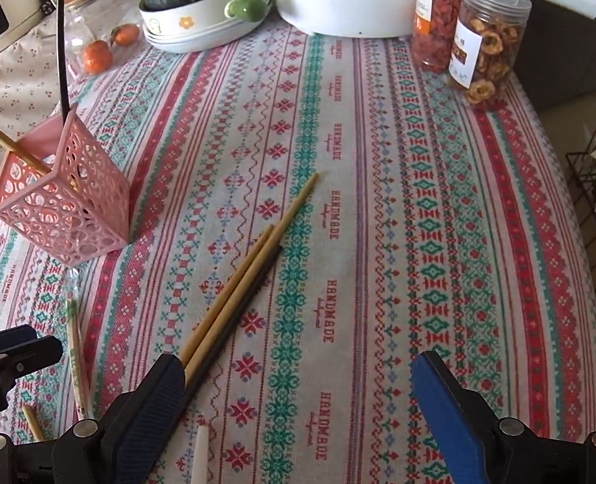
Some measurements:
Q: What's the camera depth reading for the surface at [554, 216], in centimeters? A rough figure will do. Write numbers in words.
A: twenty-two centimetres
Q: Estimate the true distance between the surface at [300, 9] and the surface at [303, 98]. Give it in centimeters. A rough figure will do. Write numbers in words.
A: thirteen centimetres
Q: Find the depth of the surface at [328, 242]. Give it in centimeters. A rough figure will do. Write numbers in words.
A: twenty-four centimetres
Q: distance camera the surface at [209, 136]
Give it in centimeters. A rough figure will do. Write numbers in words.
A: thirty centimetres
